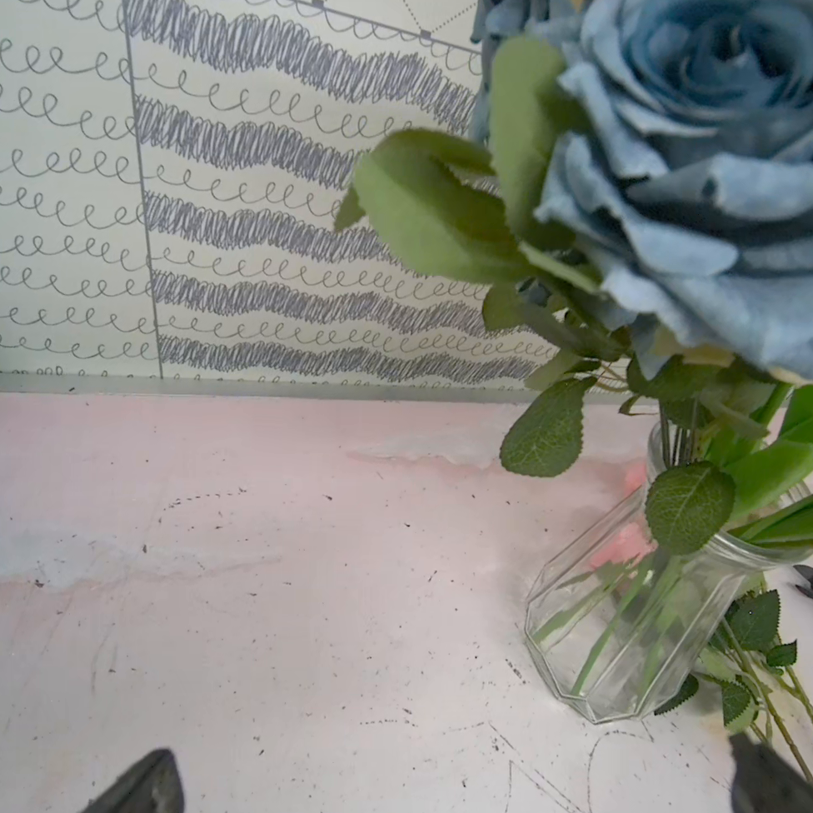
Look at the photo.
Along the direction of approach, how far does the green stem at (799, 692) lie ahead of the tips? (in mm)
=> 244
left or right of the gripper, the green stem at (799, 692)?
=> right
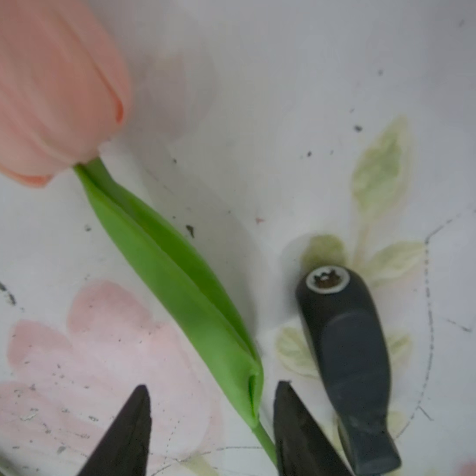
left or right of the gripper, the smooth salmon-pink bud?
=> left
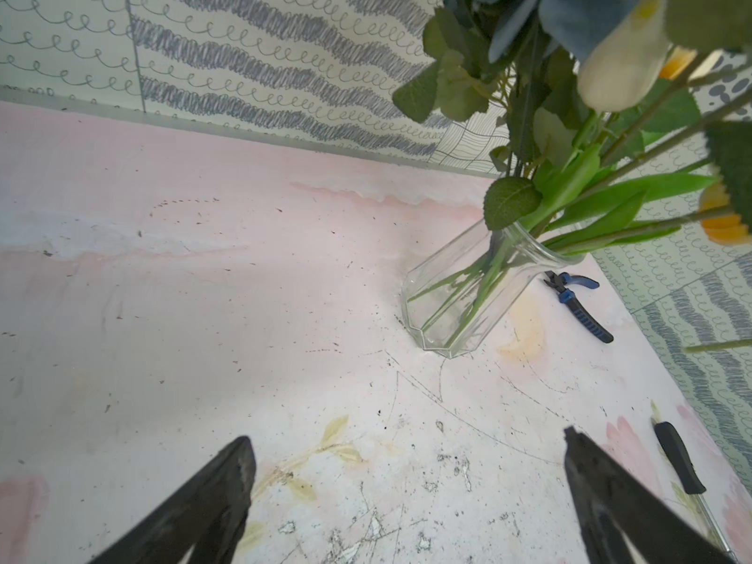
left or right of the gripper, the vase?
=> right
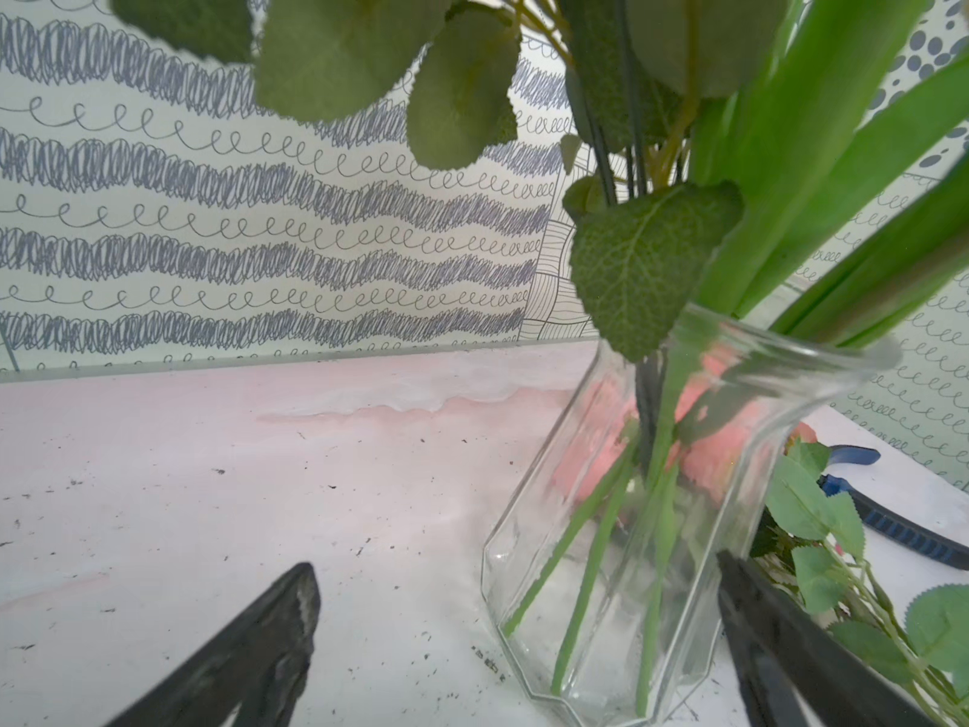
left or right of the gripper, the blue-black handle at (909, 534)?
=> right
